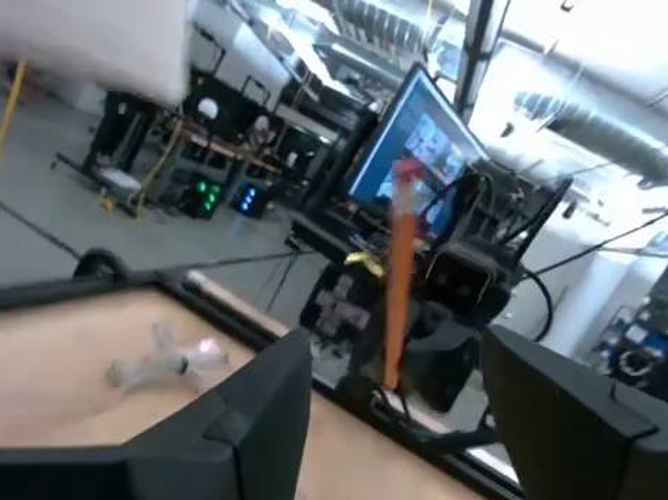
How far do I shift left or right to line up with the orange pencil at (x=398, y=305), in inches?
Answer: right: 0.8 inches
What's the forward offset of the orange pencil at (x=398, y=305) from the fingertips along the tool axis, in inches?
Answer: 7.1 inches
